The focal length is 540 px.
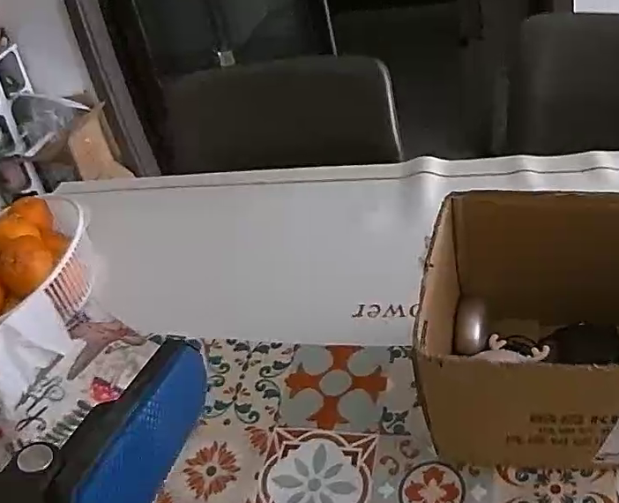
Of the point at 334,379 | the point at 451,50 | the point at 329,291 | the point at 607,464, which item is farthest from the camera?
the point at 451,50

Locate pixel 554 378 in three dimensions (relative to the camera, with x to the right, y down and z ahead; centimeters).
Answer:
(13.1, 7.3, 27.1)

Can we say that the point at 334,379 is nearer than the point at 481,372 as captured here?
No

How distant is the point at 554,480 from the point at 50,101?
1888 mm

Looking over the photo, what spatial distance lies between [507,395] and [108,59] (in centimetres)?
181.8

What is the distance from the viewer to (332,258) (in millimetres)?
598

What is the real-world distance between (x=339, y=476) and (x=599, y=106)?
2.153ft

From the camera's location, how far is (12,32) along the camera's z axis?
167.5 cm

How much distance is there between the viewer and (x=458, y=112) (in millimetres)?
2128

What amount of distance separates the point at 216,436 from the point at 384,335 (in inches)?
7.13

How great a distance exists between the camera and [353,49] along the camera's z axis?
2.87 metres

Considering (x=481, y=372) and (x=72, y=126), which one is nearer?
(x=481, y=372)

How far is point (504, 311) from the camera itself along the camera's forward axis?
0.45 m

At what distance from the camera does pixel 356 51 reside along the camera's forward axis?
2838 mm

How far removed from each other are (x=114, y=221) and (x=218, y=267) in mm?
235

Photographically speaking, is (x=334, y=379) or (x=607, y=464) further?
(x=334, y=379)

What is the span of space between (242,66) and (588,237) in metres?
0.59

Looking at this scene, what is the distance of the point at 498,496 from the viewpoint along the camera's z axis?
0.36m

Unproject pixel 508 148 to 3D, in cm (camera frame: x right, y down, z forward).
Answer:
(32.2, -16.6, 83.0)

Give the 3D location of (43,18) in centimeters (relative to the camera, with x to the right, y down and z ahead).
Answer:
(-97.6, -76.0, 161.7)

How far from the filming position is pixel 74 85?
177.4 cm

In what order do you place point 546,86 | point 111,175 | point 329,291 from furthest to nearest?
point 111,175
point 546,86
point 329,291

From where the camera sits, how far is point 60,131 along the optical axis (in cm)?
170.9
